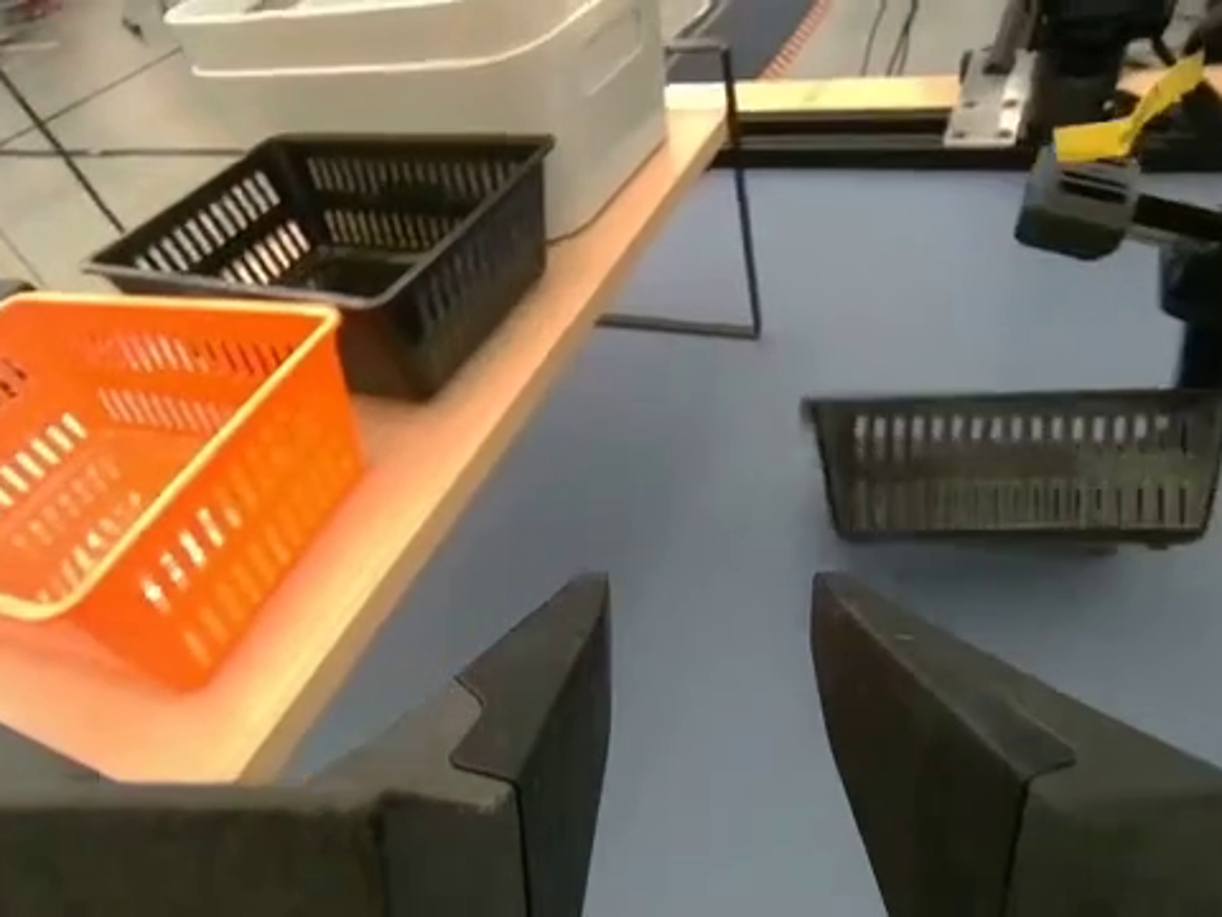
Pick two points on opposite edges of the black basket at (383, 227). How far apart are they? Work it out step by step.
Physical size ≈ 17.5 cm
Edge pixels: (90, 262), (543, 268)
Size in the image = √((543 - 90)² + (268 - 262)²) = 453 px
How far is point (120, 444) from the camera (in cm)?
31.3
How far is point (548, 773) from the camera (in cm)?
6.9
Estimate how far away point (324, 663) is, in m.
0.22
